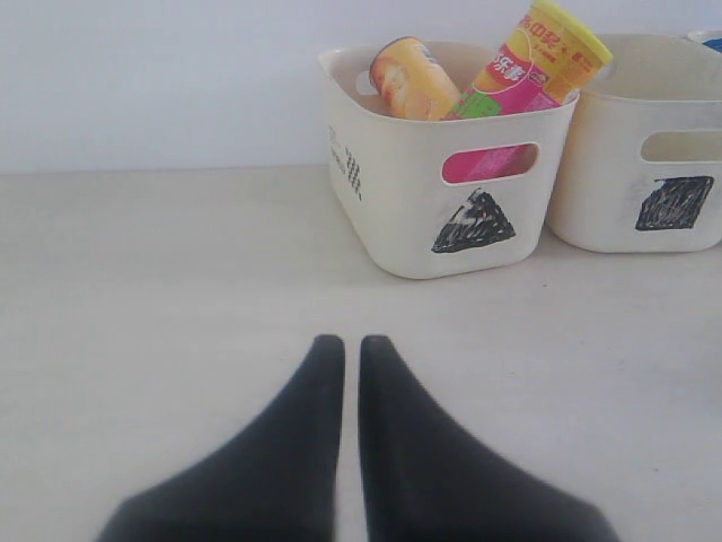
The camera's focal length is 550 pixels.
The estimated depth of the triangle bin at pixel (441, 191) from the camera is 0.418 metres.
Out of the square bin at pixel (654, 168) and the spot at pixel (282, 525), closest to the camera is the spot at pixel (282, 525).
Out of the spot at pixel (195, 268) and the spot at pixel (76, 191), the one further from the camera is the spot at pixel (76, 191).
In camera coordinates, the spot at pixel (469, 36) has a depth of 0.615 metres.
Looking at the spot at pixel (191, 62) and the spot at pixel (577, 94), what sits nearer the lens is the spot at pixel (577, 94).
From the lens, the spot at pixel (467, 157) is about 0.406 metres away.
